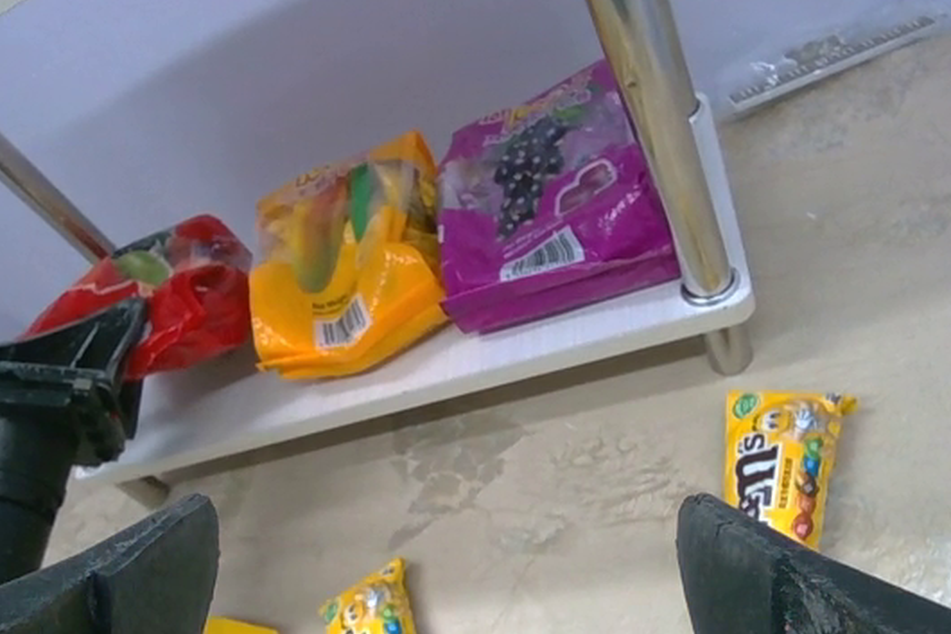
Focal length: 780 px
Making a two-panel strip of the red pouch at (185,264) and the purple pouch at (555,225) arranged as they are in the photo, which panel goes on the left, the purple pouch at (555,225) or the red pouch at (185,264)?
[A] the purple pouch [B] the red pouch
[B] the red pouch
Listing them left to right as the camera sees them, which should I name first, the packet at (781,422) or the purple pouch at (555,225)?
[A] the packet [B] the purple pouch
[B] the purple pouch
Suppose the image were accidentally flipped top-to-bottom. On which side of centre would the packet at (781,422) then be, right or left?
[A] left [B] right
[B] right
Which is nearer to bumping into the bottom border of the picture: the packet at (781,422) or the purple pouch at (555,225)?
[A] the purple pouch [B] the packet
[B] the packet
A graduated filter darkens the photo progressively toward its top edge. Which of the packet at (781,422) or the purple pouch at (555,225) gets darkened more?
[A] the packet [B] the purple pouch
[B] the purple pouch
